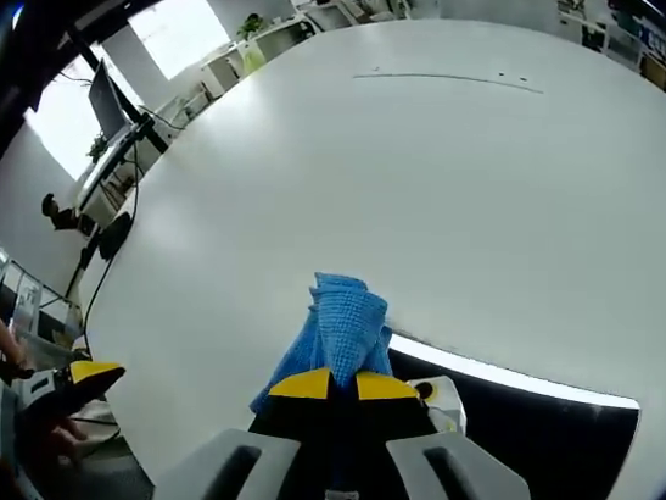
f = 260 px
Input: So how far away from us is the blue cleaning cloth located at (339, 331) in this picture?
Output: It's 0.101 meters away.
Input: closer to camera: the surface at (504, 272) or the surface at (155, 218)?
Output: The surface at (504, 272), I think.
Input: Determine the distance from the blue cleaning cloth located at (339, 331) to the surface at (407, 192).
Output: About 0.126 meters apart.
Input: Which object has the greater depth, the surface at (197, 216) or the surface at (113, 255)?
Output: It's the surface at (113, 255).
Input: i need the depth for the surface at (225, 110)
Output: It's roughly 0.488 meters from the lens.
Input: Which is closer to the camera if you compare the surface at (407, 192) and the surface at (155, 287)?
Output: The surface at (407, 192) is the nearer one.
